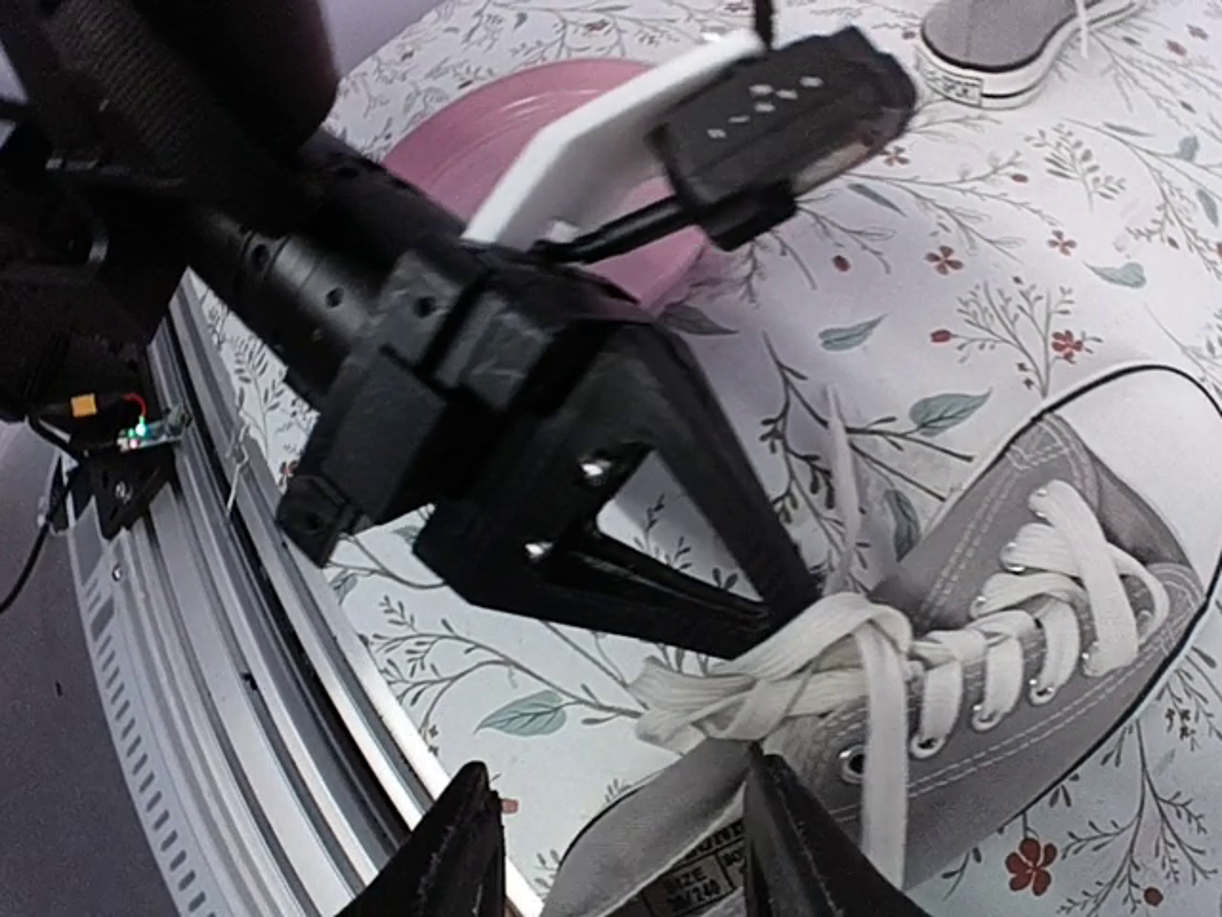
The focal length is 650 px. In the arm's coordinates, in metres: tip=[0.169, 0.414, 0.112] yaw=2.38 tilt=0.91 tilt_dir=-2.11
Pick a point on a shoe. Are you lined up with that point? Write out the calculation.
Shoe: pixel (936, 702)
Where the gripper would land if lowered vertically: (690, 770)
Error right in the picture ≈ 0.058 m
Error up in the picture ≈ 0.009 m
Picture right, in the arm's axes = (cos(yaw), sin(yaw)) = (cos(2.38), sin(2.38)) = (-0.724, 0.690)
Picture up, in the arm's axes = (-sin(yaw), cos(yaw)) = (-0.690, -0.724)
Move = error right * picture right + error up * picture up = 0.058 * (-0.724, 0.690) + 0.009 * (-0.690, -0.724) = (-0.048, 0.034) m
Goal = tip + move = (0.169, 0.414) + (-0.048, 0.034) = (0.121, 0.448) m
Distance to move = sqrt((-0.048)^2 + 0.034^2) = 0.059 m
Lined up (within 0.02 m)? 0.059 >= 0.02, so no
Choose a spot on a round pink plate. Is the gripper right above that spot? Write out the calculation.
Round pink plate: pixel (455, 157)
Where the gripper would land if lowered vertically: (690, 770)
Error right in the picture ≈ -0.110 m
Error up in the picture ≈ 0.286 m
Picture right, in the arm's axes = (cos(yaw), sin(yaw)) = (cos(2.38), sin(2.38)) = (-0.724, 0.690)
Picture up, in the arm's axes = (-sin(yaw), cos(yaw)) = (-0.690, -0.724)
Move = error right * picture right + error up * picture up = -0.110 * (-0.724, 0.690) + 0.286 * (-0.690, -0.724) = (-0.118, -0.283) m
Goal = tip + move = (0.169, 0.414) + (-0.118, -0.283) = (0.051, 0.131) m
Distance to move = sqrt((-0.118)^2 + (-0.283)^2) = 0.307 m
Lined up (within 0.02 m)? 0.307 >= 0.02, so no
